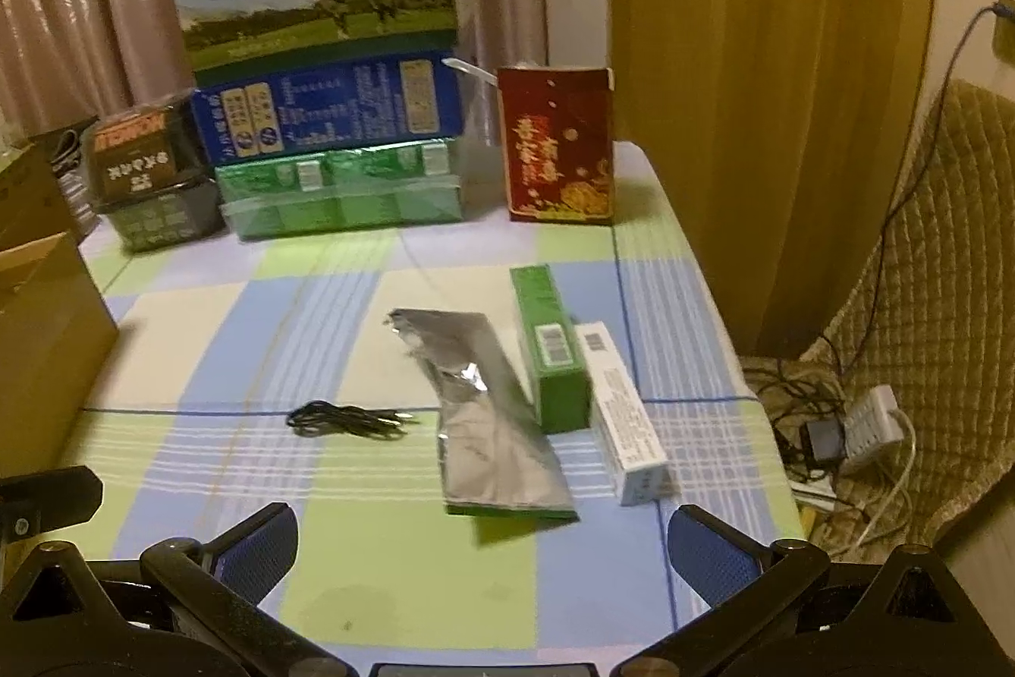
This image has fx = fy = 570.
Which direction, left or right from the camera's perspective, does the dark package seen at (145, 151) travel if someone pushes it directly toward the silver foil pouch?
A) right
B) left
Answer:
A
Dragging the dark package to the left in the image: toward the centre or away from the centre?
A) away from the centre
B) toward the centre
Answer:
A
